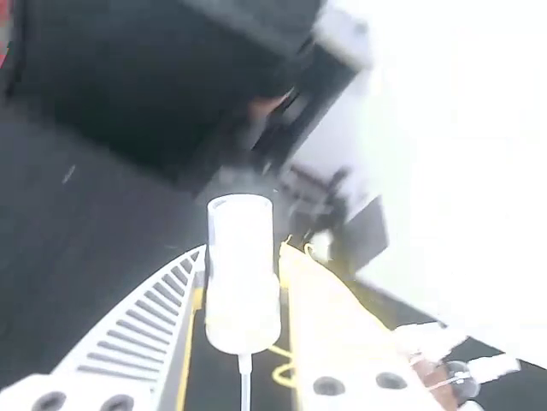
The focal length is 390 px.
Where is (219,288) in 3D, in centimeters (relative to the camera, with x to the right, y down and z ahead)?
(-1.4, 2.7, 12.0)

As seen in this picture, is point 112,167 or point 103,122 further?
point 103,122

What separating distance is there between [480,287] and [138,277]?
821mm

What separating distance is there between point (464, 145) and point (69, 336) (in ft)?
3.392

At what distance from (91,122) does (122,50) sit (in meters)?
0.179

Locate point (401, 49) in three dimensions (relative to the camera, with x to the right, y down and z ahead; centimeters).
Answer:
(38.2, -41.9, 108.3)

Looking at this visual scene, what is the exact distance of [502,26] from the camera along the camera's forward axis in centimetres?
93.2

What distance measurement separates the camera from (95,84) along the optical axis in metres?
0.710

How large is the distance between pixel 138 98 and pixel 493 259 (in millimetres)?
857

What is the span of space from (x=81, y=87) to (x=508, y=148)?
3.147 ft

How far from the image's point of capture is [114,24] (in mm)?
625

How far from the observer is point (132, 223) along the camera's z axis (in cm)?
49.0

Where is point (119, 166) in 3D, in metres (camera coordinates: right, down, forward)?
(-0.204, -0.048, 0.552)

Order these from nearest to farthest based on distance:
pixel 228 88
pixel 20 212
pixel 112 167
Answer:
pixel 20 212 < pixel 112 167 < pixel 228 88

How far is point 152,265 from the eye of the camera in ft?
1.516

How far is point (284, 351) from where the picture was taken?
46.8 centimetres

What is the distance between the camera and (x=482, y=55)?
0.982 m

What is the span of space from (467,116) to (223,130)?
2.293 feet

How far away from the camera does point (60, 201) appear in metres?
0.461

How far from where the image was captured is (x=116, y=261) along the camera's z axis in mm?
441

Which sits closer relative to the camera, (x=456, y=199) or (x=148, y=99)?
(x=148, y=99)

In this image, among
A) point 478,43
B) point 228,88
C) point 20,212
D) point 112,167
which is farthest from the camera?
point 478,43

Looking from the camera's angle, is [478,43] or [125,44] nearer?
[125,44]
